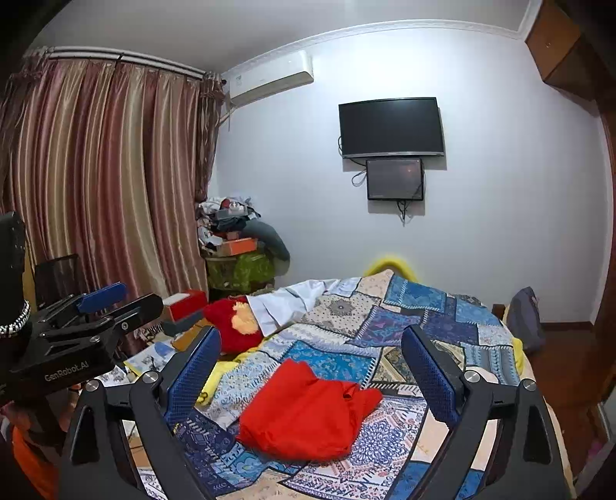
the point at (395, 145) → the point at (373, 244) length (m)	0.75
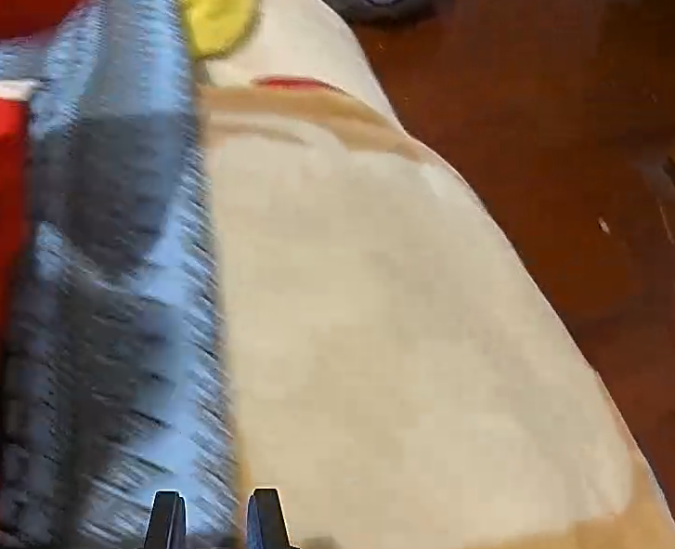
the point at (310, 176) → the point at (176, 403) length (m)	0.11
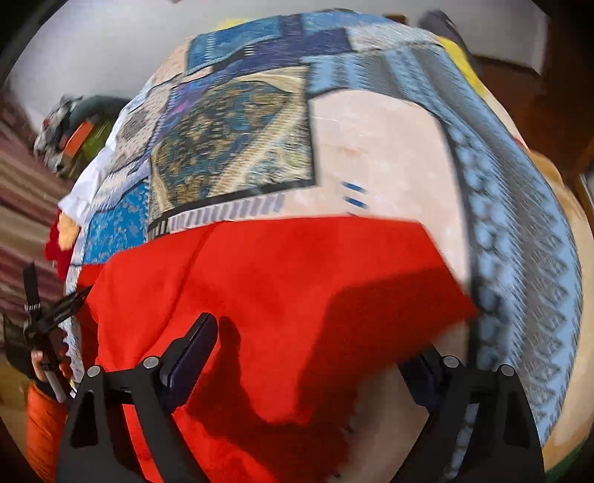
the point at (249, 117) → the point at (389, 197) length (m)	0.15
